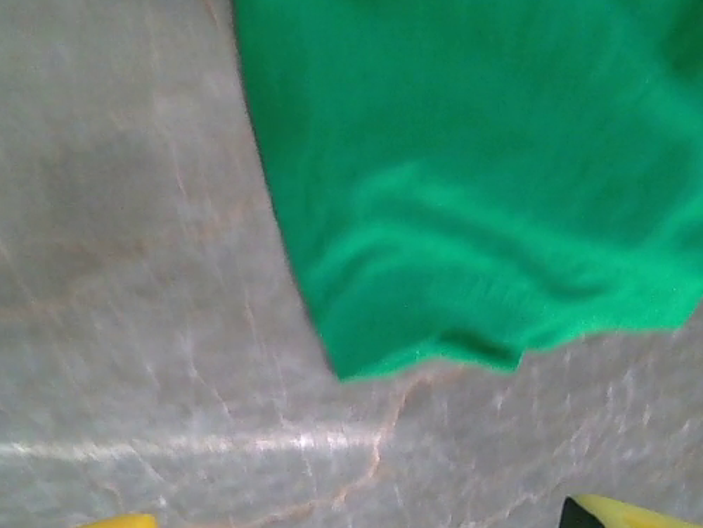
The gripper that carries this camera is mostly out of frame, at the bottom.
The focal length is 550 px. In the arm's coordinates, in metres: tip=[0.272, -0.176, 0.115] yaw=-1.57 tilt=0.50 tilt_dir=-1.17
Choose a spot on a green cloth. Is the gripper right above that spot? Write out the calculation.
Green cloth: at (474, 210)
Where the gripper would land: (220, 355)
Offset right in the image: about 0.087 m
Offset up in the image: about 0.043 m
Image right, in the arm's axes = (cos(yaw), sin(yaw)) = (cos(-1.57), sin(-1.57)) = (0.001, -1.000)
Image up, in the arm's axes = (-sin(yaw), cos(yaw)) = (1.000, 0.001)
Move = offset right * image right + offset up * image up = 0.087 * (0.001, -1.000) + 0.043 * (1.000, 0.001) = (0.043, -0.087) m
Goal = tip + move = (0.272, -0.176) + (0.043, -0.087) = (0.315, -0.263) m
Length of the move = sqrt(0.043^2 + (-0.087)^2) = 0.097 m
Lined up (within 0.02 m)? 0.097 >= 0.02, so no
